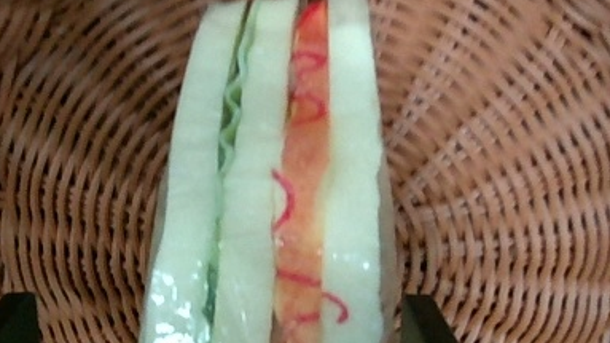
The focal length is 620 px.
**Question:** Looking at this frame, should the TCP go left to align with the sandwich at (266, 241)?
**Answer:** no

